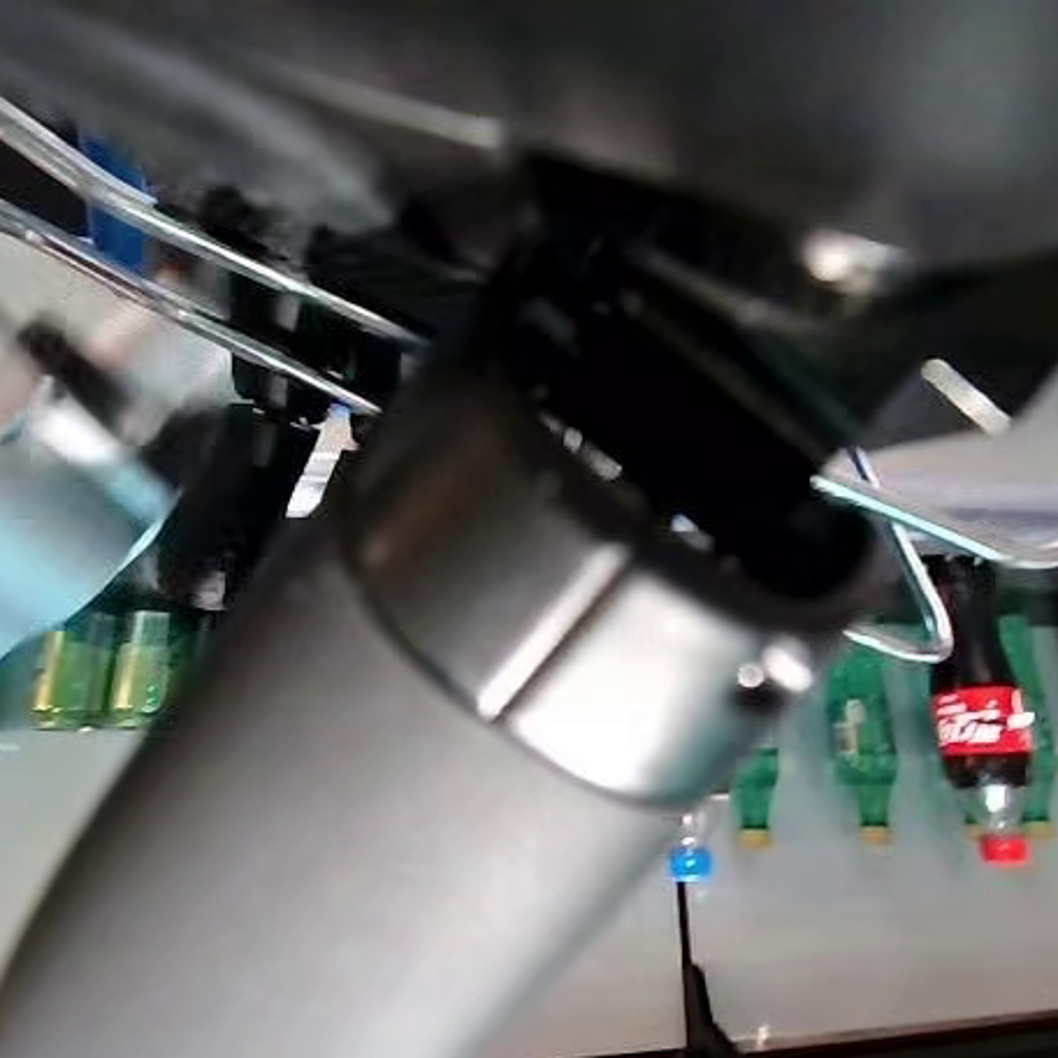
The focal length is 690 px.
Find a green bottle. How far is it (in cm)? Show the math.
Location: (861, 736)
Edge pixels: (834, 749), (892, 742)
Size in pixels = √((892 − 834)² + (749 − 742)²) = 58 px
Real size ≈ 5.2 cm
Distance from the camera = focal length × real size / size in pixels = 690 × 5.2 / 58 = 61.9 cm
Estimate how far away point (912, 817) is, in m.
0.68
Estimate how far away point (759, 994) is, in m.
0.62
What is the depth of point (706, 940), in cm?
63.0
